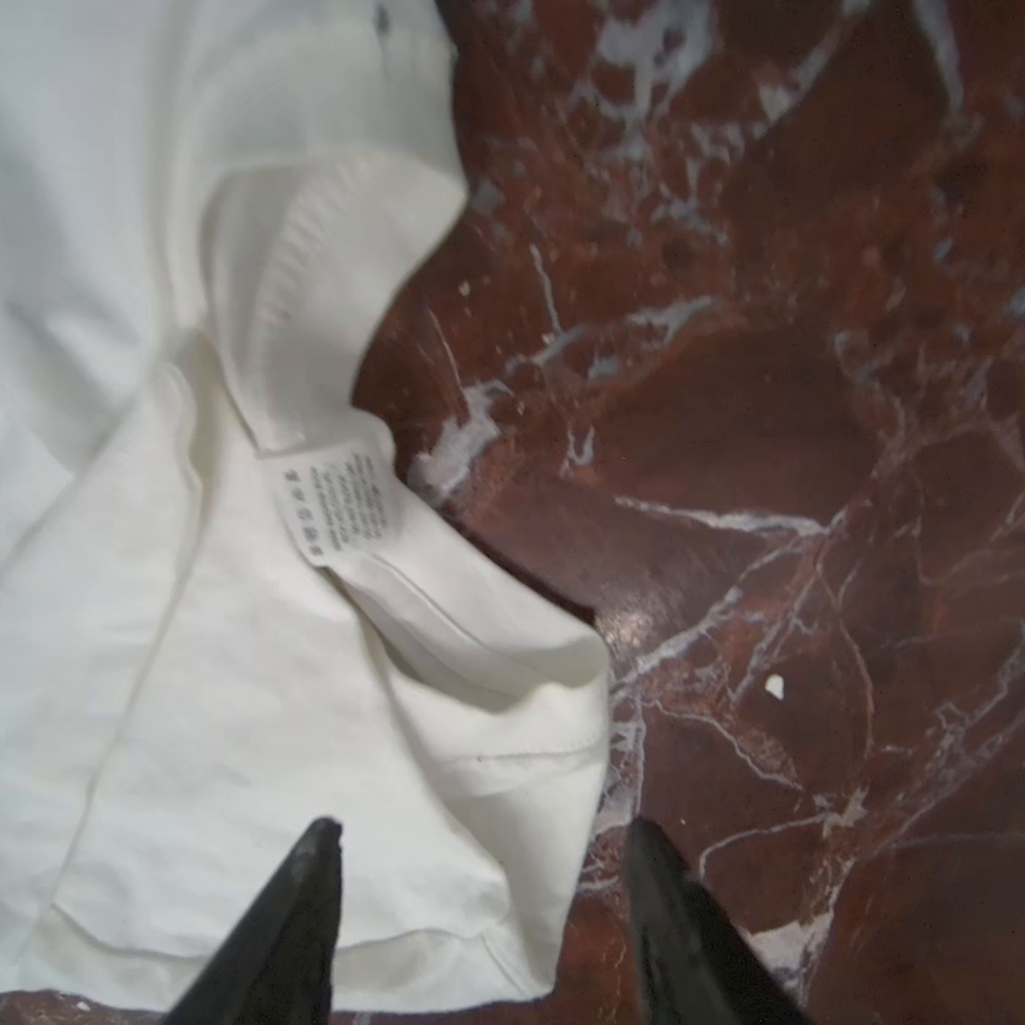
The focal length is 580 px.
For the sewn label located at (335,482), is its width over 1 cm? (yes/no) -> Yes
How far away does the cloth located at (55,237) sit from the point where this was shot? -> 13.8 cm or so.
Let me know the depth of the sewn label located at (335,482). -> 13.2 cm from the camera.
